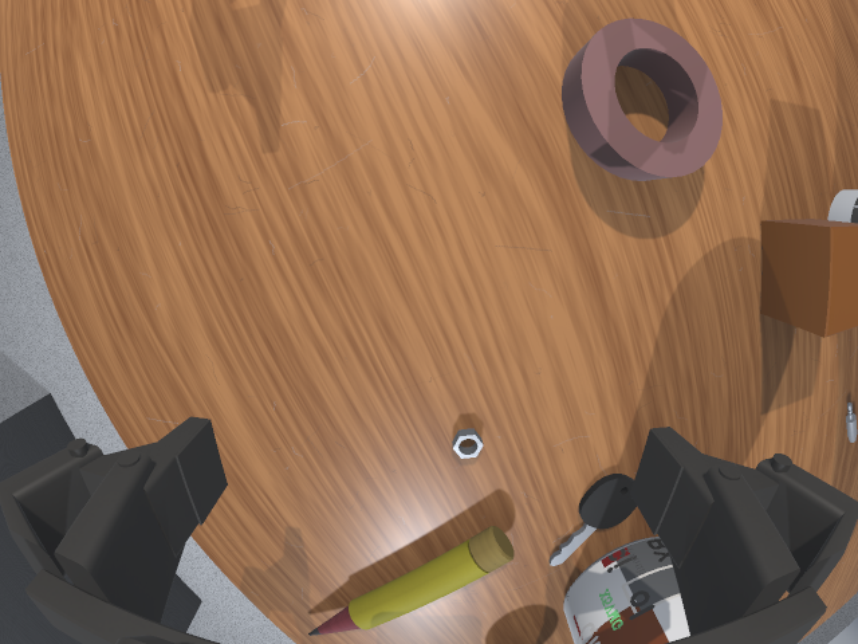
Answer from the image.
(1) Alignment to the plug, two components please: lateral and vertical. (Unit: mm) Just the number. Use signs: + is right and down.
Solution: (256, 49)
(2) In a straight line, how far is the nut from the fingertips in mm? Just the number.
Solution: 70
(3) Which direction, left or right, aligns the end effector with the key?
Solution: right
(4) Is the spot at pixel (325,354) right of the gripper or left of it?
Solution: left
